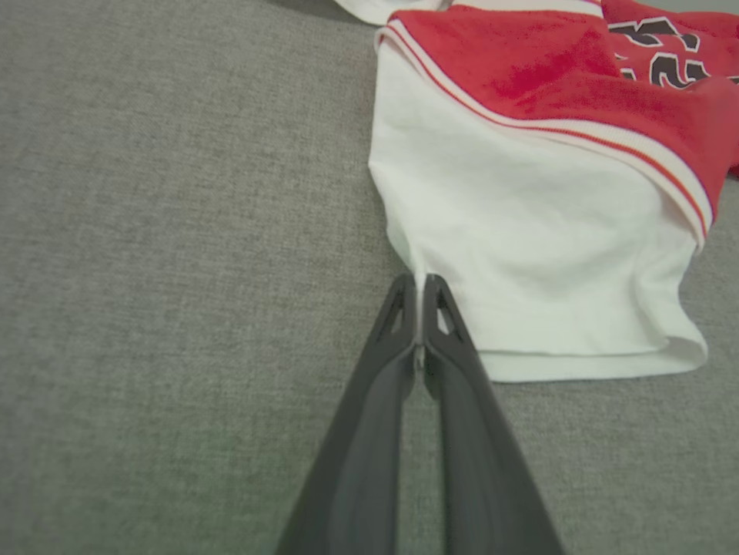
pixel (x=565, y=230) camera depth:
0.125 metres
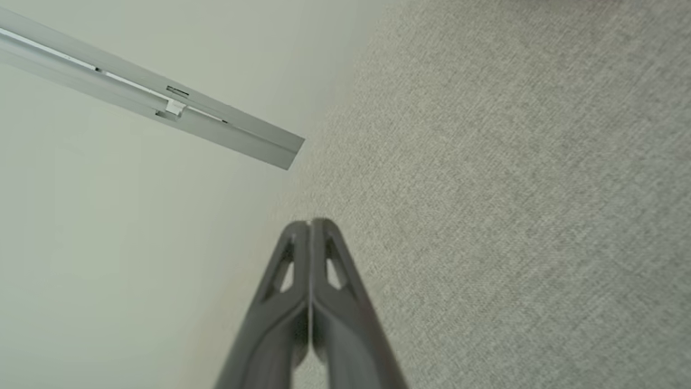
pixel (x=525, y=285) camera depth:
0.173 metres
